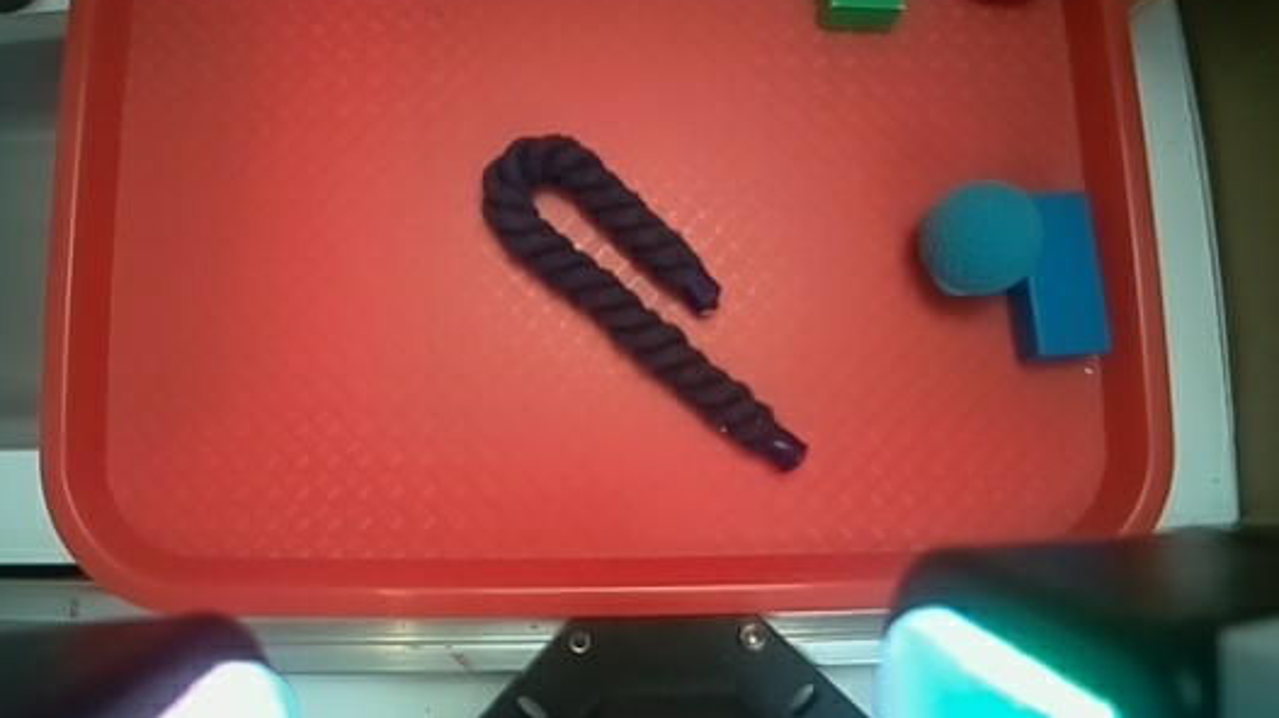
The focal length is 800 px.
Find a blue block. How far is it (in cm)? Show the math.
Pixel: (1064, 277)
Edges: (1043, 191), (1067, 357)
Span in pixels = √((1067 − 1043)² + (357 − 191)²) = 168 px
Real span ≈ 6.2 cm
Depth = focal length × real span / span in pixels = 800 × 6.2 / 168 = 29.5 cm
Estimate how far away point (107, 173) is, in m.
0.296
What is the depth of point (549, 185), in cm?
30.2
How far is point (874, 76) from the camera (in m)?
0.310
